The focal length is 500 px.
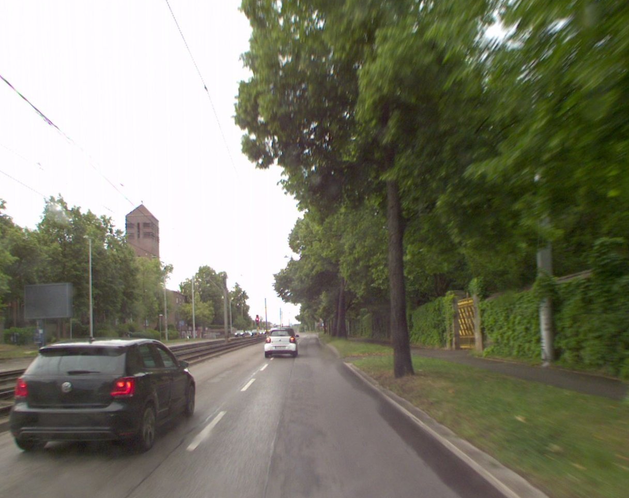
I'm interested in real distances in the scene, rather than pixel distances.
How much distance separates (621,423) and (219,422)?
558cm

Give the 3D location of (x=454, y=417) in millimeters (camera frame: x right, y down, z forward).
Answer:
(1995, 2380, 7001)

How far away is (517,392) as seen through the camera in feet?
29.4

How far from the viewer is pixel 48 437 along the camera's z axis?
4.79m

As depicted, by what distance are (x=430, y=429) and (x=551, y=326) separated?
9626 millimetres

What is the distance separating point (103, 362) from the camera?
5.30m

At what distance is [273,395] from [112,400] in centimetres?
613

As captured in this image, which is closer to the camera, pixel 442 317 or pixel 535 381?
pixel 535 381

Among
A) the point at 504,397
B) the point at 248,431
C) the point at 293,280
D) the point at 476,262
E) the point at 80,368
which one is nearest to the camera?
the point at 80,368

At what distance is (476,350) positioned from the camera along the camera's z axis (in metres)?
21.0

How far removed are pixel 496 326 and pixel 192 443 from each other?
15.5 meters

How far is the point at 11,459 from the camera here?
4695 millimetres

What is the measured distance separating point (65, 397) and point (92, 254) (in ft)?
169

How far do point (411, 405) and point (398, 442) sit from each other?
259 centimetres

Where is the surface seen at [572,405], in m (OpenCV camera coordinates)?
(3.91, 2.34, 7.54)

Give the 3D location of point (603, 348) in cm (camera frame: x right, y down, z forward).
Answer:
(675, 233, 1190)

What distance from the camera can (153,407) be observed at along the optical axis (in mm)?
6365

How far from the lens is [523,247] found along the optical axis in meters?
14.5

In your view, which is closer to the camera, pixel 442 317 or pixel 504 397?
pixel 504 397

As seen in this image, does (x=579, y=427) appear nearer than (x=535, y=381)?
Yes

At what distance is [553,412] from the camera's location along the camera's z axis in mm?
6846

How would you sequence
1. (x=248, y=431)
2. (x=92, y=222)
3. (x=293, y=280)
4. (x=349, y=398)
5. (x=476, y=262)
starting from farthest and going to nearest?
(x=92, y=222) → (x=293, y=280) → (x=476, y=262) → (x=349, y=398) → (x=248, y=431)

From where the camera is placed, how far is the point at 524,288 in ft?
58.3
